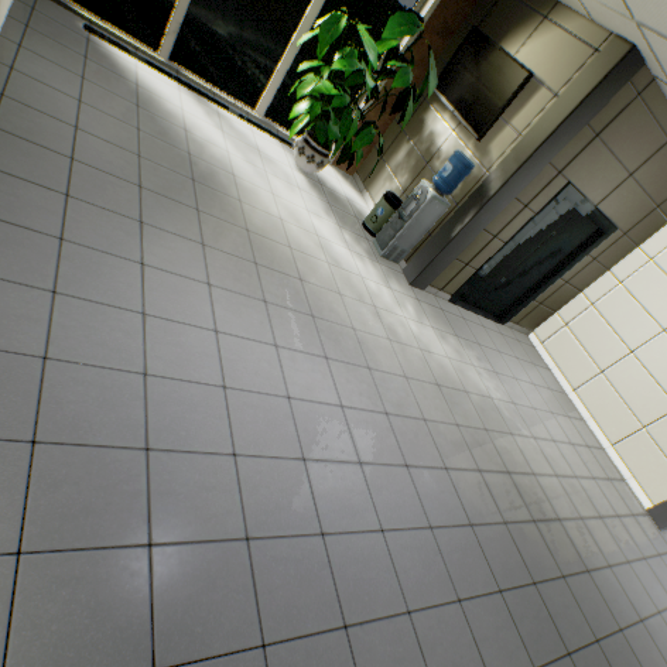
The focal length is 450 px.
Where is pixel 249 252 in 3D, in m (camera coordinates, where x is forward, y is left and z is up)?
(4.27, 0.77, 0.74)

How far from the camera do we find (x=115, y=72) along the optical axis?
5078 mm

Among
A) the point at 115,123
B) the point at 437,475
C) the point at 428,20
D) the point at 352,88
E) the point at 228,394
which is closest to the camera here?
the point at 228,394

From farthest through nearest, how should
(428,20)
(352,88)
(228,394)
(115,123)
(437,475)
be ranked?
(352,88), (428,20), (115,123), (437,475), (228,394)

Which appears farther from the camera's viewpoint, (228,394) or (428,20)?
(428,20)

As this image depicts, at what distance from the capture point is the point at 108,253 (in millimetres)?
3178

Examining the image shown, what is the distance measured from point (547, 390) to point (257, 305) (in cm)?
495

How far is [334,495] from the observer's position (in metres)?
2.89

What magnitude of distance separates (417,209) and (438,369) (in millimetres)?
2092

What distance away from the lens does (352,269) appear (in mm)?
5387

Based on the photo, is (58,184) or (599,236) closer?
(58,184)

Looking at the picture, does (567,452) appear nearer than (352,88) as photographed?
Yes

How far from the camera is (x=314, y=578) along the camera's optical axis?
241cm

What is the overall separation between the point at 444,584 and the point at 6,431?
2.69 m

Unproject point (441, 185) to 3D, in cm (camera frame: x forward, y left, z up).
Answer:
(563, -133, 179)

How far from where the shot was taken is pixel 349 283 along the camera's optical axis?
510 centimetres

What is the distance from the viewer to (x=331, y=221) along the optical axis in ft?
19.6

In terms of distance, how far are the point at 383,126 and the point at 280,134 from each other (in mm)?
1647

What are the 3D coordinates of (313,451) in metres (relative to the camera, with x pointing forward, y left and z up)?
(3.05, 0.14, -0.81)

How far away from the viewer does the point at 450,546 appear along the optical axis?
3.20 meters

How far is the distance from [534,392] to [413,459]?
3501mm

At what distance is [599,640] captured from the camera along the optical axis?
3.48 m

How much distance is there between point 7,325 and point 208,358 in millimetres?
1096
